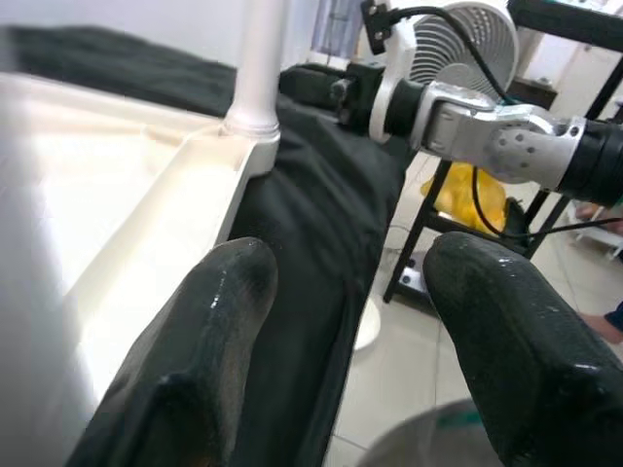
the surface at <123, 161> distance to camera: 301 mm
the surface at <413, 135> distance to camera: 335 mm
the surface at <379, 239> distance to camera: 317 mm
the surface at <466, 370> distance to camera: 80 mm
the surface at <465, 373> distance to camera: 81 mm
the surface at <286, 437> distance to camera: 167 mm
